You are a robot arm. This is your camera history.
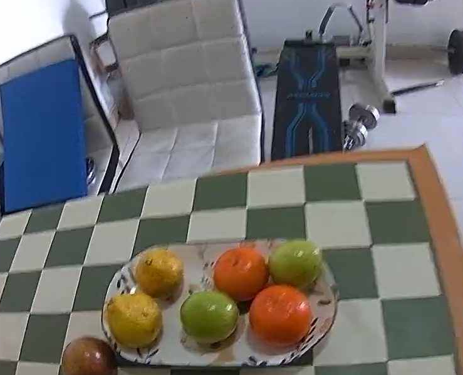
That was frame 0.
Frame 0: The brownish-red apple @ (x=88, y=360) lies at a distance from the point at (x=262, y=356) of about 7.3 in.
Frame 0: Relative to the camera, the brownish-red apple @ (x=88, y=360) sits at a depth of 14.1 in.
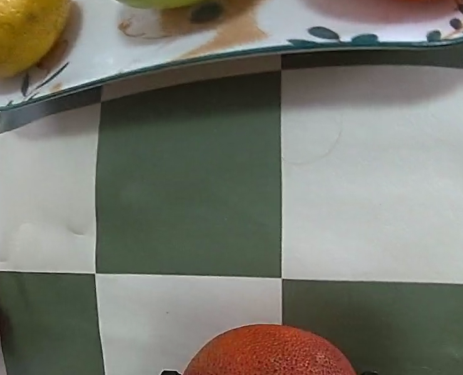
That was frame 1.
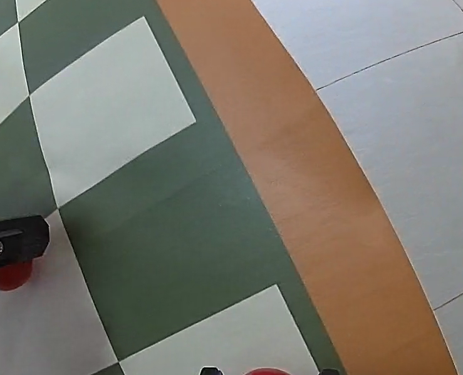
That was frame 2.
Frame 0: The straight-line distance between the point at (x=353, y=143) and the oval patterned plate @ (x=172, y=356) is 53.5 in.
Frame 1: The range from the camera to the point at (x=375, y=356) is 4.4 in.
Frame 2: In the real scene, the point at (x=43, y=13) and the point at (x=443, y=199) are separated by 32.9 in, point to point.
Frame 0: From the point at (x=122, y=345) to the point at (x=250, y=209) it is 9.7 in.
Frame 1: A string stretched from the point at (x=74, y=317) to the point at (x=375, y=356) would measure 5.0 in.
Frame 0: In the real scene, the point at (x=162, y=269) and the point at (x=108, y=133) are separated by 36.7 in, point to point.
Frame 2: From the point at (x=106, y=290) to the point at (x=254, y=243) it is 2.6 in.
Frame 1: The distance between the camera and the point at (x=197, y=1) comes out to 5.0 in.
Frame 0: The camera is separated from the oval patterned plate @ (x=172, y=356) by 15.0 in.
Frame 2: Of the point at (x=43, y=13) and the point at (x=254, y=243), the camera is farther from the point at (x=43, y=13).
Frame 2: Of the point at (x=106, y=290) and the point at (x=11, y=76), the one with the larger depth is the point at (x=11, y=76).
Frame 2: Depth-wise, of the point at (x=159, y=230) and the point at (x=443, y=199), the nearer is the point at (x=159, y=230).
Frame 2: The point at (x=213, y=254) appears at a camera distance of 5.6 in.
